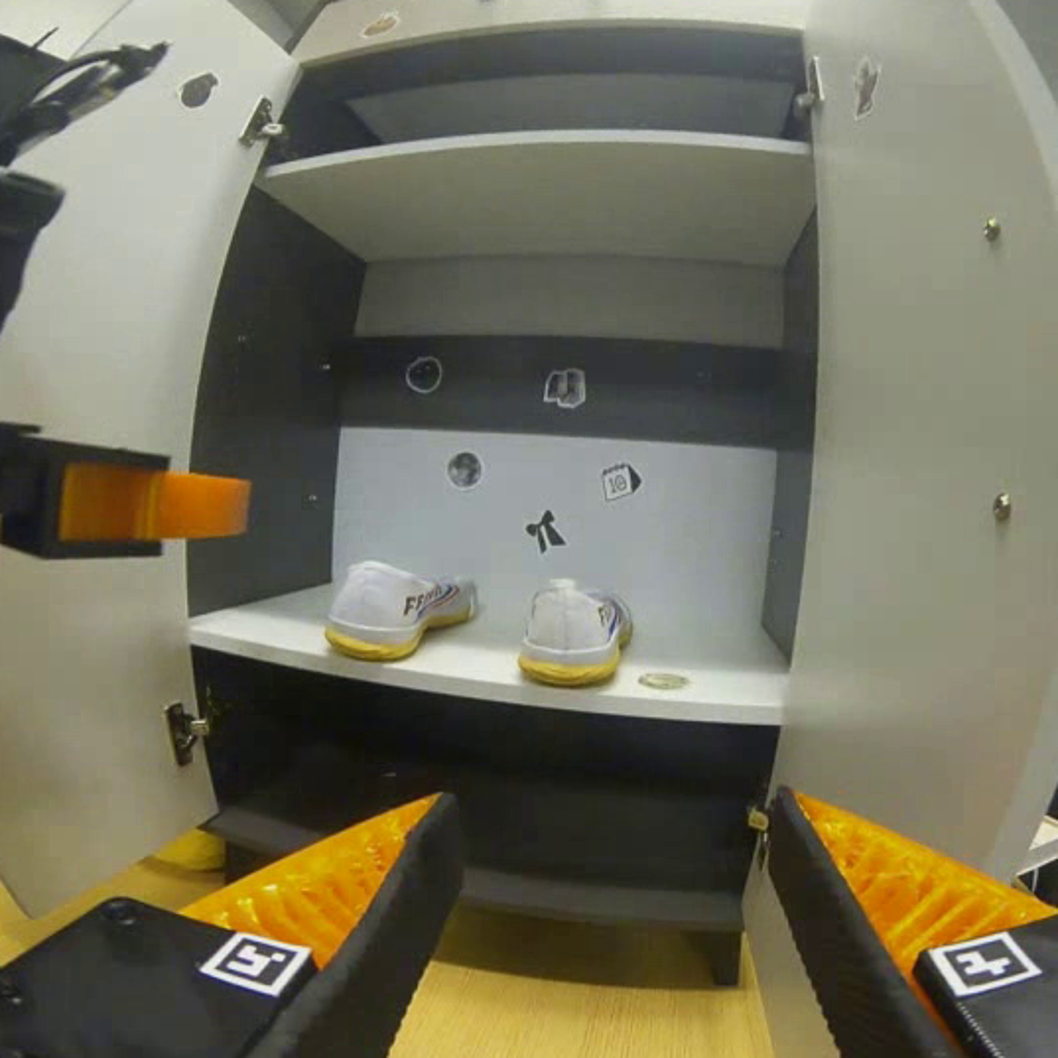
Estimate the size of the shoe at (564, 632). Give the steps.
Real span ≈ 6.5 cm
Endpoints: (528, 624), (622, 647)
Apparent span = √((622 - 528)² + (647 - 624)²) = 97 px
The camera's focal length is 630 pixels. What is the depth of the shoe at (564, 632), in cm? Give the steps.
Distance = focal length · real span / apparent span = 630 · 6.5 / 97 = 42.2 cm
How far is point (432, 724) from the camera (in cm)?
65.4
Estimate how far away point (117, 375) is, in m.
0.320
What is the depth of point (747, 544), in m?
0.658
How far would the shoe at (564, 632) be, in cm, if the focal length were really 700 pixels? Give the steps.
Distance = focal length · real span / apparent span = 700 · 6.5 / 97 = 46.9 cm
